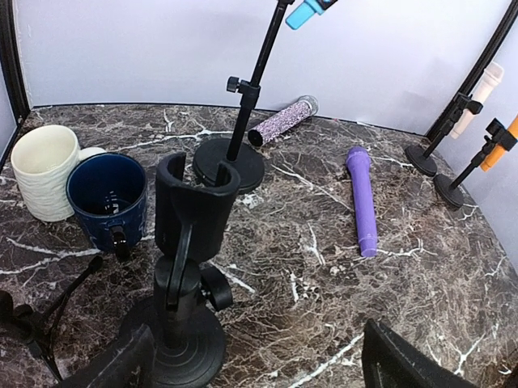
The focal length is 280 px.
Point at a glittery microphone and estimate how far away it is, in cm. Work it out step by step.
Position in the image: (304, 108)
Opposite edges: (278, 112), (288, 129)
Span in the image = sqrt((288 - 278)^2 + (129 - 112)^2) = 20 px
Real span: about 3.8 cm
Depth = focal length * real span / span in the image = 280 * 3.8 / 20 = 53.2 cm
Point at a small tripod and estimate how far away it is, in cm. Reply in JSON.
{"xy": [447, 187], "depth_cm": 59.5}
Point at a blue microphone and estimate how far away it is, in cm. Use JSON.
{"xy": [301, 14], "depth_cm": 26.7}
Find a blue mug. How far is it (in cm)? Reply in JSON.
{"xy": [107, 185], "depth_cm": 30.4}
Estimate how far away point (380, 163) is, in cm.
58.4
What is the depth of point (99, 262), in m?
0.278
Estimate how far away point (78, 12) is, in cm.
33.8
